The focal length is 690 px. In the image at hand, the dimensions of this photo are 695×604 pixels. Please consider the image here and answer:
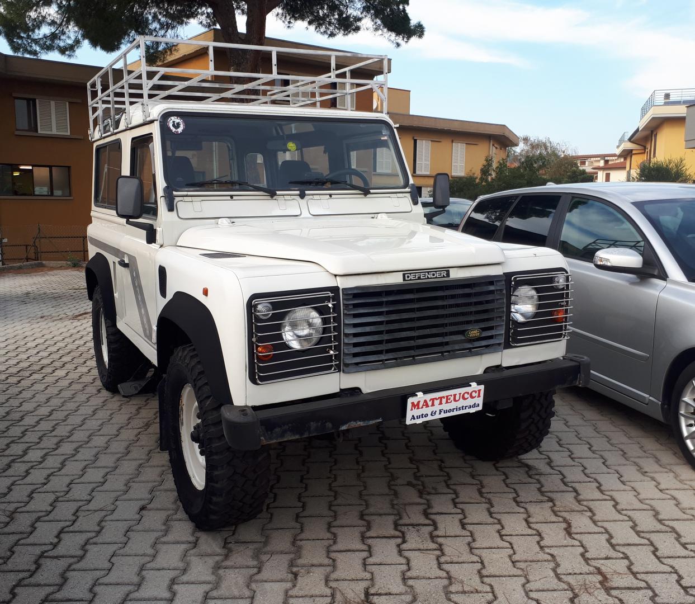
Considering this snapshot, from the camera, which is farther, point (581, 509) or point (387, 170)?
point (387, 170)

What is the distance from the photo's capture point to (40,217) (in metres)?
22.7

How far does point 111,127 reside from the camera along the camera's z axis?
5.70 meters

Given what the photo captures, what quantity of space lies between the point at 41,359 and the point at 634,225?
6165 millimetres

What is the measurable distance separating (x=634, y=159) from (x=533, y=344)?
53579 mm

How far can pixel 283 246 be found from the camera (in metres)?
3.54

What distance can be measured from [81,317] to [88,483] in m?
6.76

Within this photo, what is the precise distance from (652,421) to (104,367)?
4708 millimetres

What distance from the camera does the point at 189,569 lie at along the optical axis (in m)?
3.25

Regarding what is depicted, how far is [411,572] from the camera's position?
3201 millimetres

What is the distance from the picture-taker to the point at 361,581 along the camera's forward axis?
3139 millimetres

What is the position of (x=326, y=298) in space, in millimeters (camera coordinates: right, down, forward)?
(-93, -14, 3096)

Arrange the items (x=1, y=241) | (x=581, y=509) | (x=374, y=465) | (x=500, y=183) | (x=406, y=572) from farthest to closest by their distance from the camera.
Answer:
(x=500, y=183), (x=1, y=241), (x=374, y=465), (x=581, y=509), (x=406, y=572)

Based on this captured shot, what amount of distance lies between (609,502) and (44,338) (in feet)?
24.1

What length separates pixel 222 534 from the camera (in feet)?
11.8

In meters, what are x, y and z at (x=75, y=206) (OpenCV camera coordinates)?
(-9.17, -3.23, 23.16)

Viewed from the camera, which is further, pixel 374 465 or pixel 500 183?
pixel 500 183

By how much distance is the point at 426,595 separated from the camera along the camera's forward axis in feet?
9.89

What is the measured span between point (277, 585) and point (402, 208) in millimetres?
2759

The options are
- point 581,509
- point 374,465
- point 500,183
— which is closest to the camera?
point 581,509

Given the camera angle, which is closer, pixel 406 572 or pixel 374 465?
pixel 406 572

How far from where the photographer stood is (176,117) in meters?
4.42

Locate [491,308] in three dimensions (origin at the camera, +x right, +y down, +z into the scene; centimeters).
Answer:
(73, 3, 352)
